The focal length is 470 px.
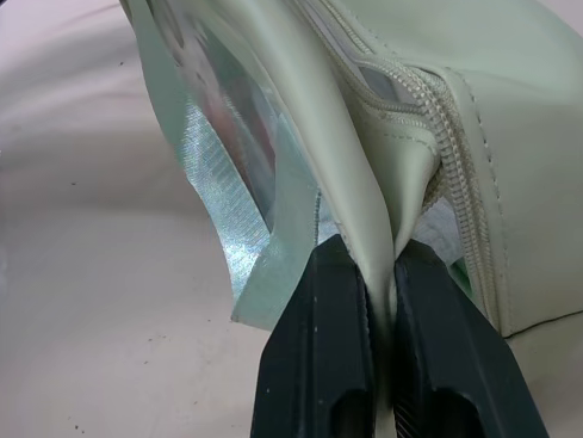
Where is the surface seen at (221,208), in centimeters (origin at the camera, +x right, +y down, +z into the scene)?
(-2.8, -0.4, 18.9)

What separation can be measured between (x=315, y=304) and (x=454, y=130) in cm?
3.8

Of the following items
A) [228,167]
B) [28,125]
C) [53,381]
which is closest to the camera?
[228,167]

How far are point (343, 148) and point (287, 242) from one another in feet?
0.162

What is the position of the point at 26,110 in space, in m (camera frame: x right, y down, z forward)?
(-0.205, -0.084, 0.372)

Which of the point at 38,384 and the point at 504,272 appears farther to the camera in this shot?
the point at 38,384

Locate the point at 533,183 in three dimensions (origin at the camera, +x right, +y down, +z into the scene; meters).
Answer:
(0.045, -0.007, 0.084)

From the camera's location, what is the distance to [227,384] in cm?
21.8

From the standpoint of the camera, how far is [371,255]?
7.4 centimetres

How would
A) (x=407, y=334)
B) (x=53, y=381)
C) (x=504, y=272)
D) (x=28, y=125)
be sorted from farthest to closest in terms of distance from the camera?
(x=28, y=125)
(x=53, y=381)
(x=504, y=272)
(x=407, y=334)

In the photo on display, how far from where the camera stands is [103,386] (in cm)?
23.1

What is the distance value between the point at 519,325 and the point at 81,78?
0.379m

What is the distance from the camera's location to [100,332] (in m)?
0.247

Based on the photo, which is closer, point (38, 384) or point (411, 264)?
point (411, 264)

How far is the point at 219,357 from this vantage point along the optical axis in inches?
8.89

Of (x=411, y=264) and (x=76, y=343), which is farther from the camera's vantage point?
(x=76, y=343)

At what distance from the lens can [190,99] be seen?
0.628 ft

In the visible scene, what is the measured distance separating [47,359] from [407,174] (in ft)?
0.759

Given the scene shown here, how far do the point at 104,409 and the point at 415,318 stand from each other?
20.4 cm

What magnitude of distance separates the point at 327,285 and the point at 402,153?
2.9 cm

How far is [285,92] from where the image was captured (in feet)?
0.273

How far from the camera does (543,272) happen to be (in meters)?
0.092

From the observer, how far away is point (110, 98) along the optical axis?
355 millimetres
